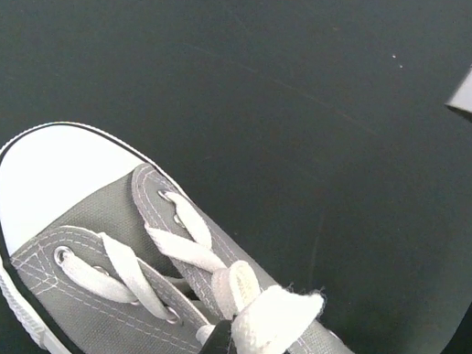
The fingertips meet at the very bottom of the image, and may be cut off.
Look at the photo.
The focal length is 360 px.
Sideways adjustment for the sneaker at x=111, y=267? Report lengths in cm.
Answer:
Should be 5.1cm left.
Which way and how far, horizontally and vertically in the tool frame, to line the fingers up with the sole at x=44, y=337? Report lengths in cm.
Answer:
Go 8.2cm left and 3.7cm down.
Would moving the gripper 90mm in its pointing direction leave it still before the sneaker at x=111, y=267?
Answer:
Nope.
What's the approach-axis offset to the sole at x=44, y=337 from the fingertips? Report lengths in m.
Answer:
0.037m forward.
